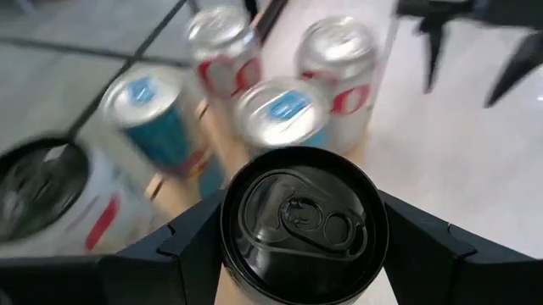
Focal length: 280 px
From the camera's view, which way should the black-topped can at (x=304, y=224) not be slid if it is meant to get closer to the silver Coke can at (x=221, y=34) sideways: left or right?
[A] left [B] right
B
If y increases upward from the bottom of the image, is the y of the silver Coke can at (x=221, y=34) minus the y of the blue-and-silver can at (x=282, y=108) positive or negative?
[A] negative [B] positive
B
